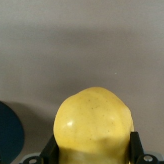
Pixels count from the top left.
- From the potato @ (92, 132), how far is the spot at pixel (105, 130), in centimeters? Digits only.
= 0.8
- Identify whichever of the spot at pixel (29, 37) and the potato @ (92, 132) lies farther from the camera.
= spot at pixel (29, 37)
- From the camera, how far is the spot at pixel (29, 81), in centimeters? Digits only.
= 41.6
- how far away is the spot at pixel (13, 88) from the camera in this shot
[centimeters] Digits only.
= 43.2
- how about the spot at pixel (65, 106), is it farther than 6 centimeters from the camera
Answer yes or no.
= Yes.
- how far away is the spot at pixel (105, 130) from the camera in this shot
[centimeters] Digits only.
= 12.4
